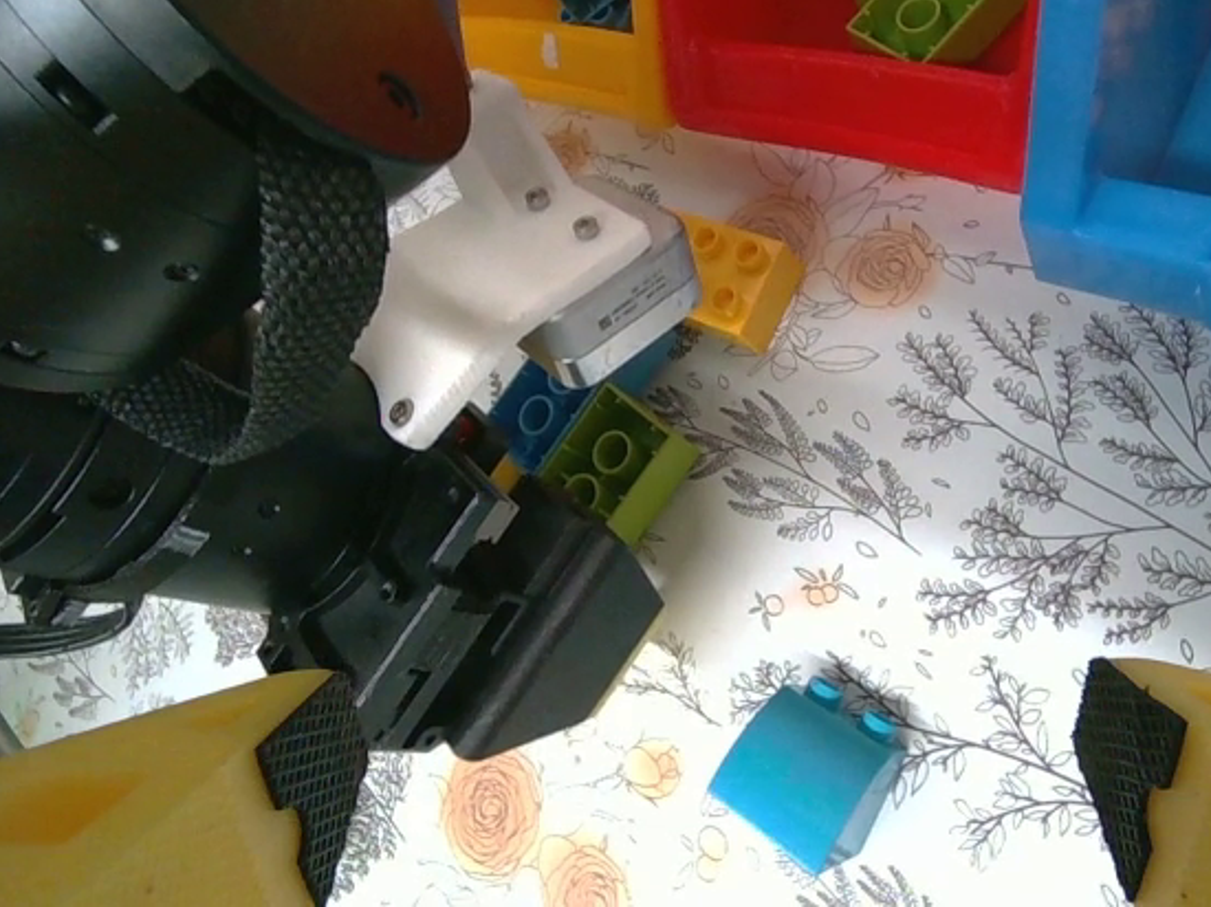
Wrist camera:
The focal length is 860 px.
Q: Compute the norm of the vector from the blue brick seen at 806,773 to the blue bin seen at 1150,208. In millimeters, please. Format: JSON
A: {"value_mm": 145}
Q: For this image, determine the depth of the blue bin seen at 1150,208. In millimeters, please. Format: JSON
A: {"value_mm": 176}
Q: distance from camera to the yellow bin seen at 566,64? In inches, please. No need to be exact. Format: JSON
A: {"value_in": 12}
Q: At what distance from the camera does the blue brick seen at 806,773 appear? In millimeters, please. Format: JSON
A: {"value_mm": 197}
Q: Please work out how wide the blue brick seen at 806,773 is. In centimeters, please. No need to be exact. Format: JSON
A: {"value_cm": 4}
